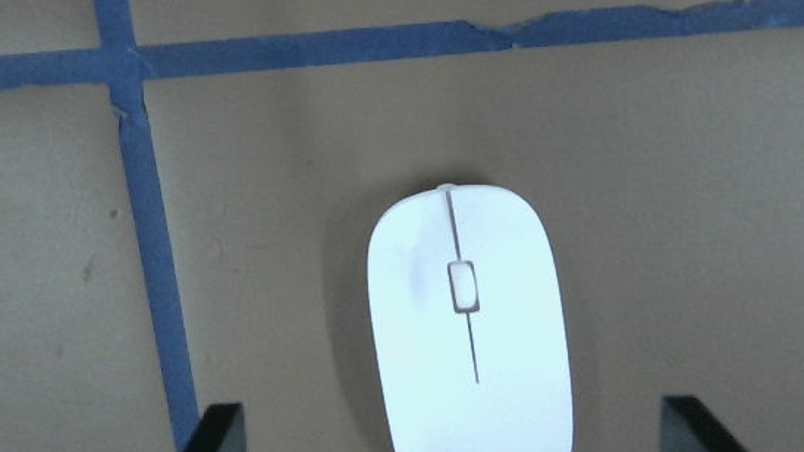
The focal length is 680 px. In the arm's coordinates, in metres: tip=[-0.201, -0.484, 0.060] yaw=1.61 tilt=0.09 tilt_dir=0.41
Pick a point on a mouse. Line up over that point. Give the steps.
Mouse: at (464, 294)
Spot straight below the gripper: (433, 336)
Offset right in the picture ~ 0.010 m
Offset up in the picture ~ 0.013 m
Picture right, in the arm's axes = (cos(yaw), sin(yaw)) = (cos(1.61), sin(1.61)) = (-0.039, 0.999)
Picture up, in the arm's axes = (-sin(yaw), cos(yaw)) = (-0.999, -0.039)
Move = offset right * picture right + offset up * picture up = 0.010 * (-0.039, 0.999) + 0.013 * (-0.999, -0.039) = (-0.013, 0.009) m
Goal = tip + move = (-0.201, -0.484) + (-0.013, 0.009) = (-0.214, -0.475) m
Length of the move = sqrt((-0.013)**2 + 0.009**2) = 0.016 m
Lined up before the move (within 0.02 m)? 0.016 < 0.02, so yes
